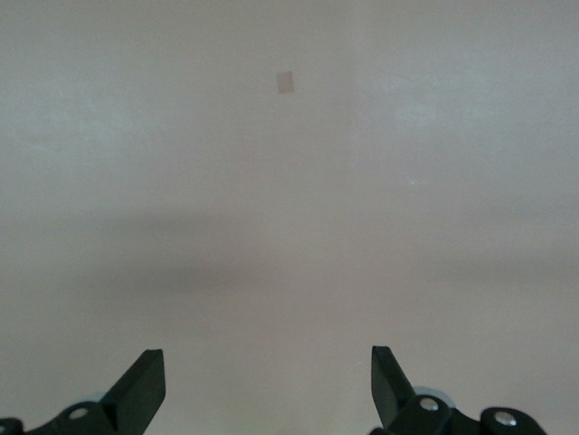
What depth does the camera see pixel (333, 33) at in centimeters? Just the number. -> 49.9
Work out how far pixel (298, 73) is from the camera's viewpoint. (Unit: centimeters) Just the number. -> 51.1
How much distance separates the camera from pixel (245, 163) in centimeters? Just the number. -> 53.9
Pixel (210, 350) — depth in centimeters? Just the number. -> 60.6
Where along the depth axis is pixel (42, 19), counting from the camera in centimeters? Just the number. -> 50.0
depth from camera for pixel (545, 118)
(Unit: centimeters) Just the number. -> 51.9
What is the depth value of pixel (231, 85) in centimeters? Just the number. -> 51.6
